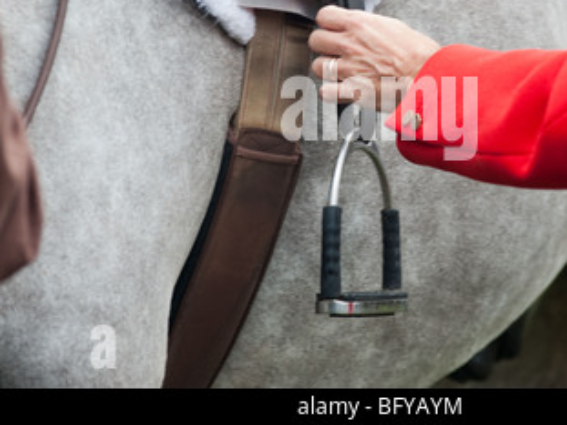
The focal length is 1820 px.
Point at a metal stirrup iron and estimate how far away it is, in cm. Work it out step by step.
Position in the image: (332, 247)
Endpoints: (356, 130), (361, 316)
Apparent size = √((361 − 356)² + (316 − 130)²) = 186 px
True size ≈ 15.5 cm
Distance from the camera = focal length × true size ÷ apparent size = 1820 × 15.5 ÷ 186 = 151.7 cm
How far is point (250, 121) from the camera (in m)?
1.530
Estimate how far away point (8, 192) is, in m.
1.121
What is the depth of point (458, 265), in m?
1.796
